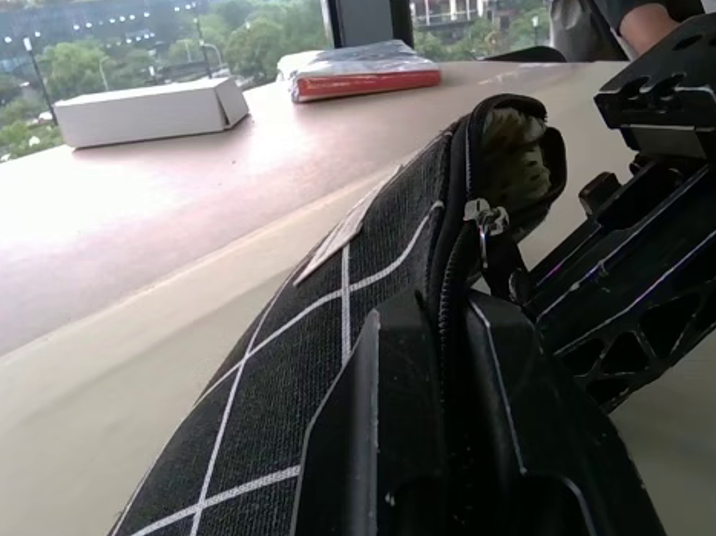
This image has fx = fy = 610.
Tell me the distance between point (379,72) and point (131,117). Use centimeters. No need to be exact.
Close to 22 cm.
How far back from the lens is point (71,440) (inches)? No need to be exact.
It's 7 in away.
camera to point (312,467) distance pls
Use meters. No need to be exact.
0.07 m, roughly.
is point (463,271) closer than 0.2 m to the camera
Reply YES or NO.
YES
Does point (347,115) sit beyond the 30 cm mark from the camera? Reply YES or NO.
YES
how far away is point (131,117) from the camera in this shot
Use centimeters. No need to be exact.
Roughly 53 cm.
